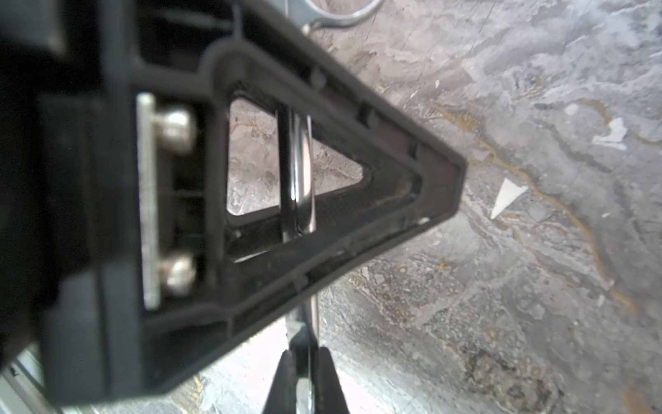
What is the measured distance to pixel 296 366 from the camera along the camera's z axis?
8.2cm

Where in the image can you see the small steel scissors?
[338,10]

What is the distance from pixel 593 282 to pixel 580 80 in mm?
85

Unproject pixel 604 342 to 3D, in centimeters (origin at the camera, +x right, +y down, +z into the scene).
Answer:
(11.3, 5.3, 12.8)

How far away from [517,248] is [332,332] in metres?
0.095

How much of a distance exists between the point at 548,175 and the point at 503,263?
0.043 m

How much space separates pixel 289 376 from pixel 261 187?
101 millimetres

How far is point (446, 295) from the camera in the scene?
0.452ft

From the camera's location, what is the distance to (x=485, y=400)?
5.17 inches

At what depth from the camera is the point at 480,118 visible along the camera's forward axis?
0.143 meters

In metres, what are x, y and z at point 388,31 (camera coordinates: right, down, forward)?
(0.030, -0.090, 0.154)

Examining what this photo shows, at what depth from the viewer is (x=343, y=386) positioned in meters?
0.140

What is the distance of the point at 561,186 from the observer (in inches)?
5.35

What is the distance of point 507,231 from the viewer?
5.39 inches

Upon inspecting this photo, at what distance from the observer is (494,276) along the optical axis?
136mm
